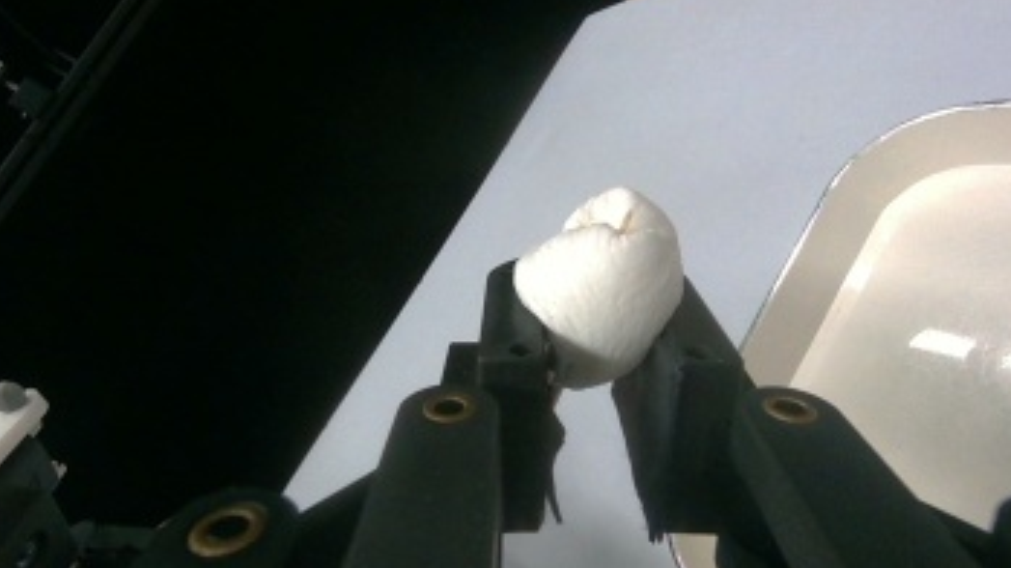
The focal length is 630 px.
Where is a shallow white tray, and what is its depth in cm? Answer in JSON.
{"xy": [945, 317], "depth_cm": 16.4}
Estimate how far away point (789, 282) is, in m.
0.189
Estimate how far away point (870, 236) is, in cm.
19.4
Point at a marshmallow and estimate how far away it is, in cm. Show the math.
Pixel: (601, 276)
Edge pixels: (537, 316), (678, 255)
Span in the image = sqrt((678 - 537)^2 + (316 - 255)^2) = 154 px
True span: about 2.1 cm
Depth = focal length * true span / span in the image = 630 * 2.1 / 154 = 8.6 cm
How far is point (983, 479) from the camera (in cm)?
13.9
